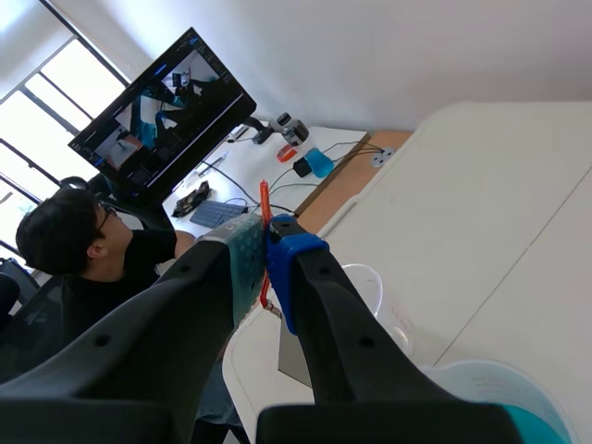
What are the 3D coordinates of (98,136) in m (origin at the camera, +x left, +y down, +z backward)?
(0.731, -0.302, -1.293)

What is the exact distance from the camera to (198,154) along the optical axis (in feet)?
4.77

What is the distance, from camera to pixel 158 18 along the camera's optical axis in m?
1.84

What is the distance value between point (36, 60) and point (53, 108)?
367 millimetres

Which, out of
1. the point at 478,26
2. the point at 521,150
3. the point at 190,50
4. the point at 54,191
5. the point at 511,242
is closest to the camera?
the point at 511,242

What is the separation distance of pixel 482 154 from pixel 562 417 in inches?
13.70

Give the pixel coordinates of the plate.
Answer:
(293, 357)

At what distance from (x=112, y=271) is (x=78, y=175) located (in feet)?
8.76

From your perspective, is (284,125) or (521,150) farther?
(284,125)

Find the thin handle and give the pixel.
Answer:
[264, 198]

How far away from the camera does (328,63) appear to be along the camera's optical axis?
1.04 metres

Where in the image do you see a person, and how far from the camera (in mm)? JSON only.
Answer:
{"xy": [82, 260], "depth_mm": 931}

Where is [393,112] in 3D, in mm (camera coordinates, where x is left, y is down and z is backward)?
(-255, -298, -997)

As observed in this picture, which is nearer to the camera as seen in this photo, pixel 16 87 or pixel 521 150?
pixel 521 150

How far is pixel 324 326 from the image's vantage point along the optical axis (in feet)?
0.25

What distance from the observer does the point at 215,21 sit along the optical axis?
137.8cm

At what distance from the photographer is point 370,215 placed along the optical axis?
0.53 metres

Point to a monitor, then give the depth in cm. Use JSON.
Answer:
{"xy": [161, 111], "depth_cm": 135.1}

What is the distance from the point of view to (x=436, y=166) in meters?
0.51

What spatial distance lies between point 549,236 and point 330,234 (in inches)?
11.26

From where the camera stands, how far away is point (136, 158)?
1.37 meters
